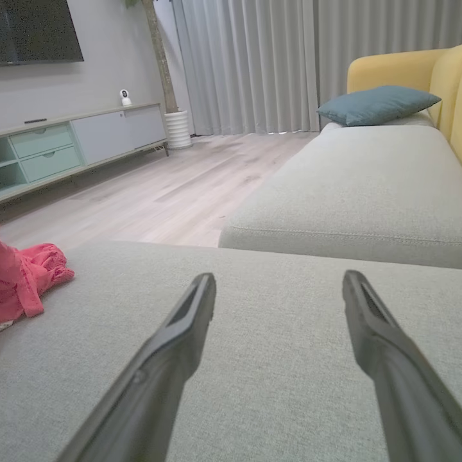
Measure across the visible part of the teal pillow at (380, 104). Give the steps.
Physical size ≈ 52.4 cm
Opposite edges: (325, 117), (431, 94)
Apparent size = √((431 - 325)² + (117 - 94)²) = 108 px
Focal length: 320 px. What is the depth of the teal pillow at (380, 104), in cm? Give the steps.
Depth = focal length · physical size / apparent size = 320 · 52.4 / 108 = 155.3 cm
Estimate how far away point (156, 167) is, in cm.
281.4
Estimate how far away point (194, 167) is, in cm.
263.3
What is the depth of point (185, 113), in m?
3.355
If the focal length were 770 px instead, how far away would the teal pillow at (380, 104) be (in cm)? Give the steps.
Depth = focal length · physical size / apparent size = 770 · 52.4 / 108 = 373.6 cm
